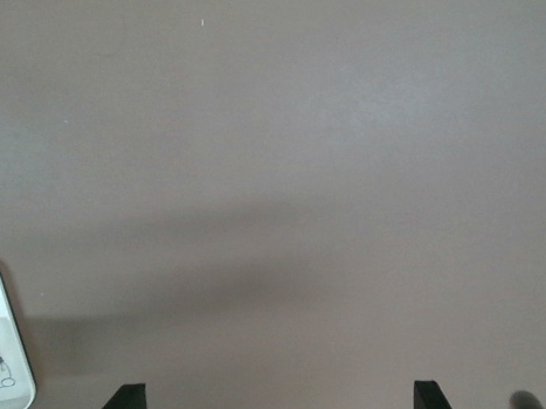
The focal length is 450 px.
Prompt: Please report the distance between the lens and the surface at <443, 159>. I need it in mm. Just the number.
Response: 538

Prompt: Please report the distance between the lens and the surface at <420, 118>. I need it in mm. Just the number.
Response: 535

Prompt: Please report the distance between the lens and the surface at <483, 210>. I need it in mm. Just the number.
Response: 542

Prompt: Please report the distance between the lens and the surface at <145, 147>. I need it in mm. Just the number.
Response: 568

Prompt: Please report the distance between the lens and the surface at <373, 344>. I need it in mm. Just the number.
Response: 575

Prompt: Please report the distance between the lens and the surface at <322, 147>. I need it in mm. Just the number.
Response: 549

